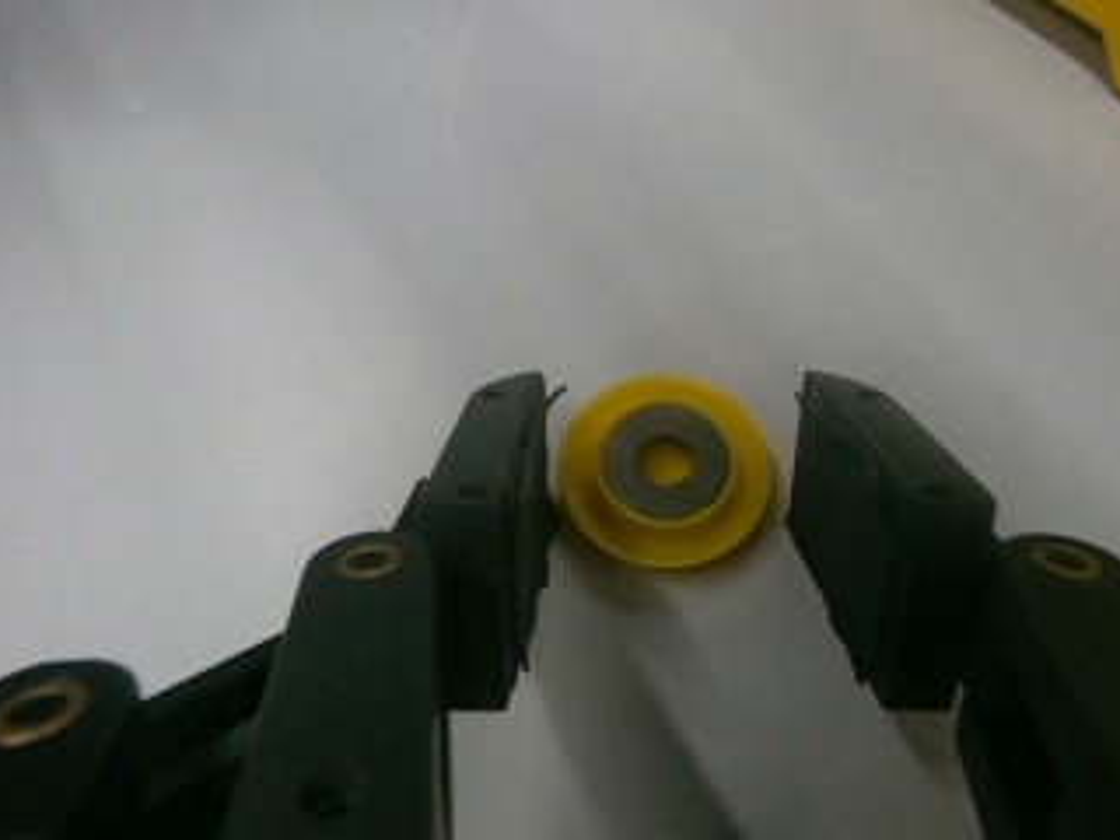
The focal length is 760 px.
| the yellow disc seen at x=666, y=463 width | 3 centimeters |
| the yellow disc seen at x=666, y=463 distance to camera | 10 centimeters |
